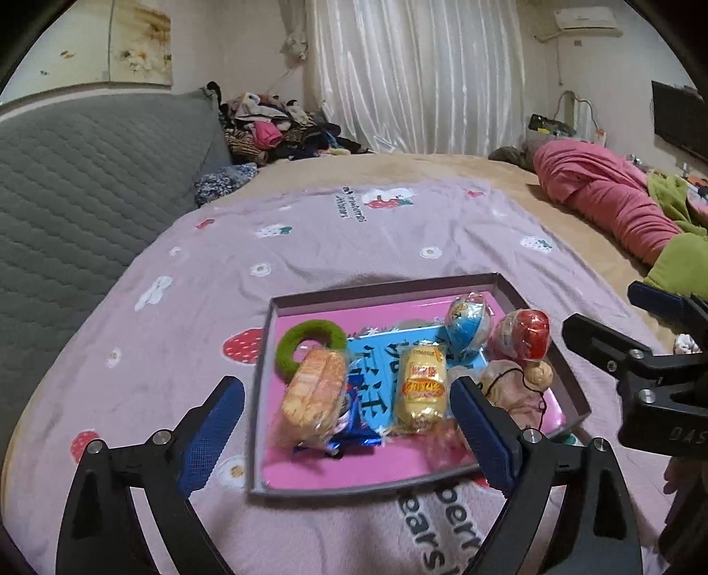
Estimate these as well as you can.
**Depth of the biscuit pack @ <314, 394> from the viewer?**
Along the camera's viewing axis, the biscuit pack @ <314, 394> is 19.9 centimetres out.

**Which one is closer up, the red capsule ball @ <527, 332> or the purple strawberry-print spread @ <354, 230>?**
Between the red capsule ball @ <527, 332> and the purple strawberry-print spread @ <354, 230>, the one more in the foreground is the red capsule ball.

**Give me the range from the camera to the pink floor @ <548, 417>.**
The camera is separated from the pink floor @ <548, 417> by 19.5 centimetres.

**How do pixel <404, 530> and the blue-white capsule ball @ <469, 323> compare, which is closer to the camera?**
Of pixel <404, 530> and the blue-white capsule ball @ <469, 323>, the one in front from the camera's view is pixel <404, 530>.

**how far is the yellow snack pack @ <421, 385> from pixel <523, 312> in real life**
As the crow flies, pixel <523, 312> to the yellow snack pack @ <421, 385> is 13.2 centimetres.

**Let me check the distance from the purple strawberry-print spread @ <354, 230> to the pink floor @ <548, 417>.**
Straight-line distance, the purple strawberry-print spread @ <354, 230> to the pink floor @ <548, 417>: 43.3 centimetres.

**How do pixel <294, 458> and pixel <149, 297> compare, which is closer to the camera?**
Of pixel <294, 458> and pixel <149, 297>, nearest the camera position is pixel <294, 458>.

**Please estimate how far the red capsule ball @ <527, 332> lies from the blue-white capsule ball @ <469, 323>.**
Measured point to point, the red capsule ball @ <527, 332> and the blue-white capsule ball @ <469, 323> are 6.0 centimetres apart.

